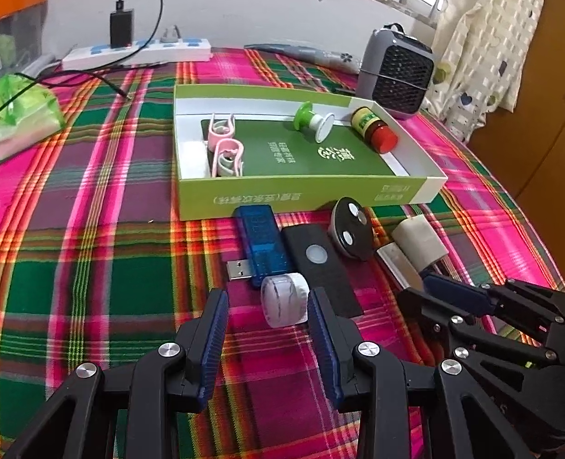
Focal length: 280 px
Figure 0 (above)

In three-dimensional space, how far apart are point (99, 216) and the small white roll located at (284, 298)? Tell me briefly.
I'd say 0.133 m.
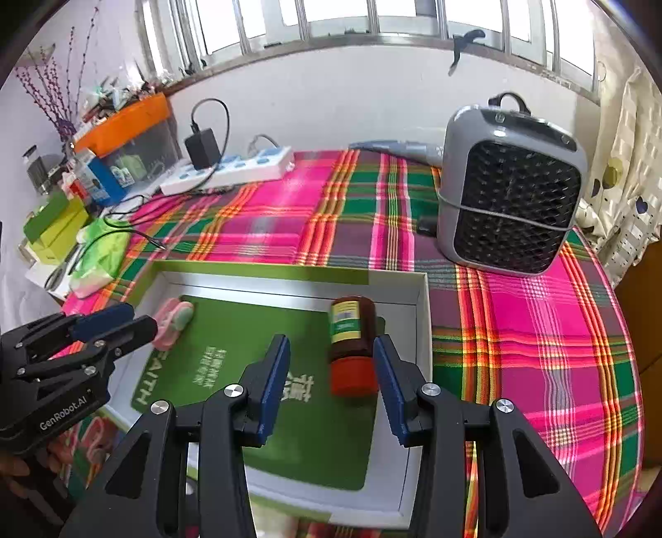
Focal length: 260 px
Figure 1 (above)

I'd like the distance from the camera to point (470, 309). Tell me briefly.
Roughly 0.170 m from the viewpoint.
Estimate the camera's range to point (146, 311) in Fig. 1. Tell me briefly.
Approximately 0.195 m.
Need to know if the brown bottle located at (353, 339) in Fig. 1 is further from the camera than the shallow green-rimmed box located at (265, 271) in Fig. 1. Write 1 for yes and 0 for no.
0
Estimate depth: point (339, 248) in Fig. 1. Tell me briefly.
It's 0.229 m away.
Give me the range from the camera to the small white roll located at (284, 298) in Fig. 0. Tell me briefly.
I'd estimate 0.132 m.
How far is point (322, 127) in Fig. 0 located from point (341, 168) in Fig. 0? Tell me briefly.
Straight line: 0.044 m.
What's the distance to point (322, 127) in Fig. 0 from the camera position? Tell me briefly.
It's roughly 0.255 m from the lens.
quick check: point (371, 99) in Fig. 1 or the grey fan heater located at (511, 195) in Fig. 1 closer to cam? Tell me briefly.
the grey fan heater located at (511, 195) in Fig. 1
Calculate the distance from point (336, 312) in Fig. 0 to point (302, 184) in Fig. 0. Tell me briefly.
Best guess: 0.084 m.
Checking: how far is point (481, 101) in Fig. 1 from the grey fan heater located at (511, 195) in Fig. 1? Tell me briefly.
Roughly 0.420 m in a straight line.
